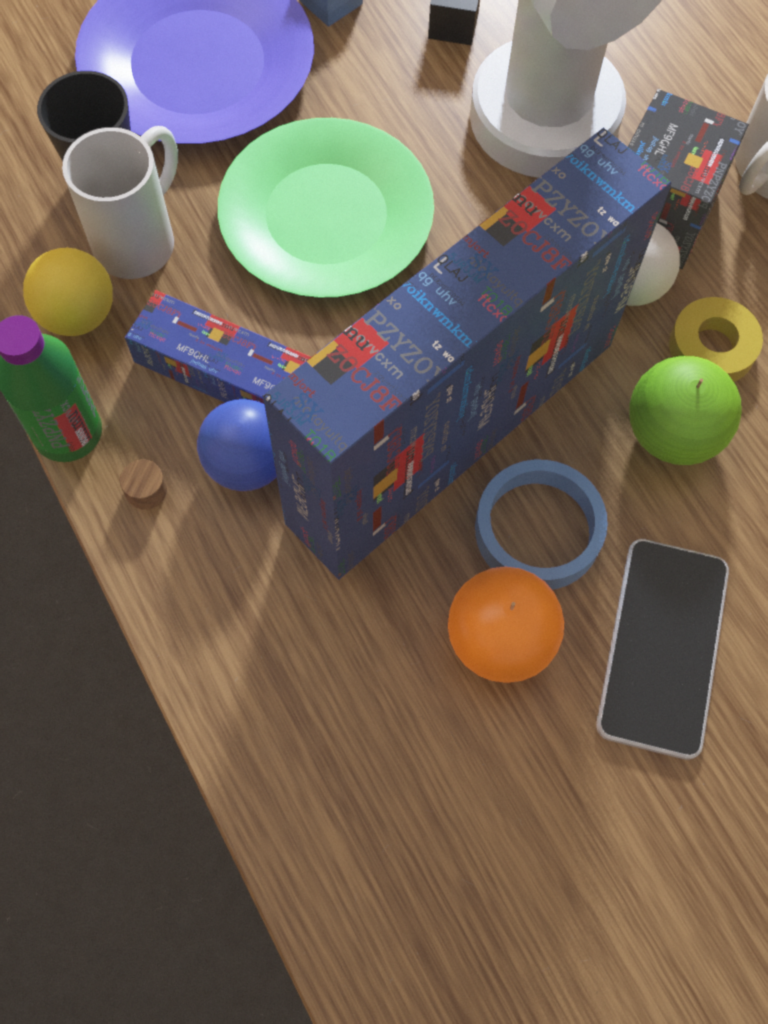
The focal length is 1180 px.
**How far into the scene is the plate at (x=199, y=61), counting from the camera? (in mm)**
1034

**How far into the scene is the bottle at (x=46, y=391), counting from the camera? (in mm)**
799

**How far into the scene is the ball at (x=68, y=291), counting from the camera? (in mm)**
878

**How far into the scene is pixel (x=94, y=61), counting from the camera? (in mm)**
1018

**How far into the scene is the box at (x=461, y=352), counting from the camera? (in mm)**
698

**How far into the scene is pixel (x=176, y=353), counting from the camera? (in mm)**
884

